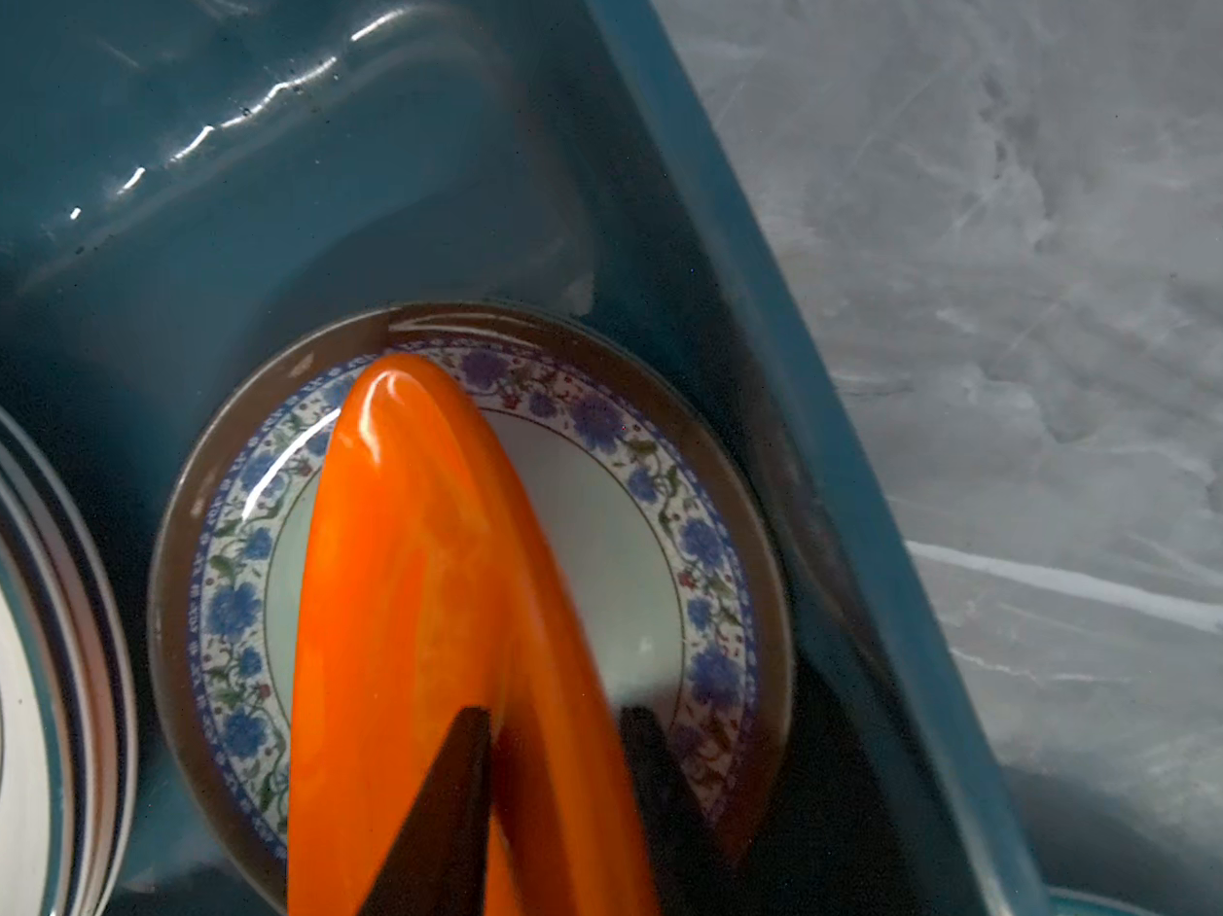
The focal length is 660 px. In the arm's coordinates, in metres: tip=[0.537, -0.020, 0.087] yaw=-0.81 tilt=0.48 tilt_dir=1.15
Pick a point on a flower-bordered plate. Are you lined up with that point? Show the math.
Flower-bordered plate: at (650, 572)
Spot straight below the gripper: (546, 741)
Gap right in the image ≈ 0.013 m
Gap up in the image ≈ 0.006 m
Image right, in the arm's axes = (cos(yaw), sin(yaw)) = (cos(-0.81), sin(-0.81)) = (0.689, -0.724)
Image up, in the arm's axes = (-sin(yaw), cos(yaw)) = (0.724, 0.689)
Move = gap right × image right + gap up × image up = 0.013 × (0.689, -0.724) + 0.006 × (0.724, 0.689) = (0.013, -0.005) m
Target = tip + move = (0.537, -0.020) + (0.013, -0.005) = (0.550, -0.025) m
Distance to move = √(0.013² + (-0.005)²) = 0.014 m
Lined up (within 0.02 m)? 0.014 < 0.02, so yes
